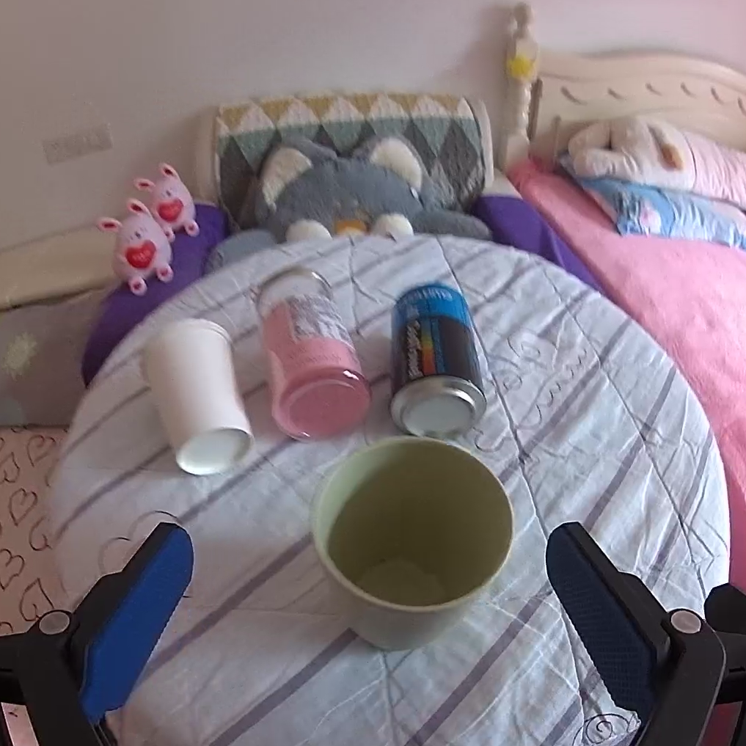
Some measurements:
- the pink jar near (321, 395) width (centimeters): 6
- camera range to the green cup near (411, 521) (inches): 9
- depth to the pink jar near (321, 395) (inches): 11
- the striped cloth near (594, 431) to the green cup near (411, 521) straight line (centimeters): 18
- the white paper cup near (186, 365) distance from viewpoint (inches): 11
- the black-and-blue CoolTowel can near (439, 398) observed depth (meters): 0.28
